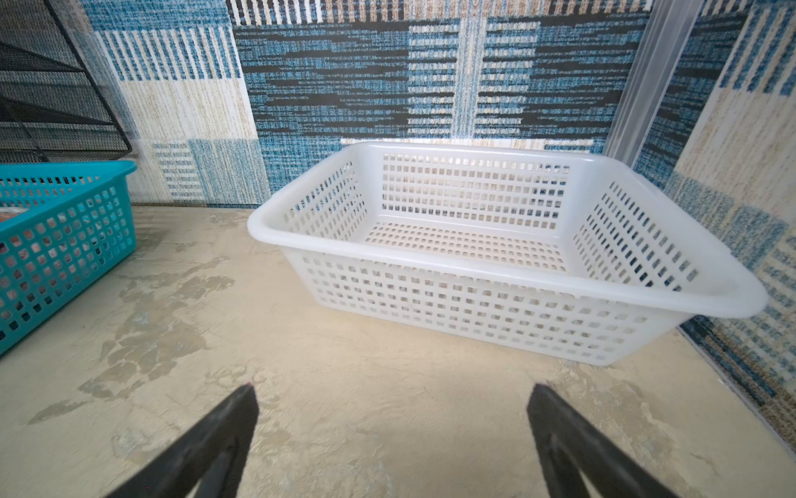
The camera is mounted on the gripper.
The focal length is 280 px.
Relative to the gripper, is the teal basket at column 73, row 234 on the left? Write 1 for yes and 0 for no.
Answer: 1
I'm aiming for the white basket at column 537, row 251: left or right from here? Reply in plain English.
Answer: I'd say right.
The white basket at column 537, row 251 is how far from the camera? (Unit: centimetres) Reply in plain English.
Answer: The camera is 36 cm from the white basket at column 537, row 251.
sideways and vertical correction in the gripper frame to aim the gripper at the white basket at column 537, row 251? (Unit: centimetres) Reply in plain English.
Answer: Aligning the claw with the white basket at column 537, row 251 in the gripper's frame takes 19 cm to the right and 8 cm down.
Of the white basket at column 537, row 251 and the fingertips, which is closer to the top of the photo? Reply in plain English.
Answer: The white basket at column 537, row 251 is nearer the top of the photo than the fingertips.
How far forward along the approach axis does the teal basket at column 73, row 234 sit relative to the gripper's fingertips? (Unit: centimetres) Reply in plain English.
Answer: It's 21 cm.
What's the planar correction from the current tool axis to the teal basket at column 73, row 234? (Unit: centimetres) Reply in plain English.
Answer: To line the gripper up with the teal basket at column 73, row 234 in its own frame, it should move 34 cm to the left and 4 cm down.
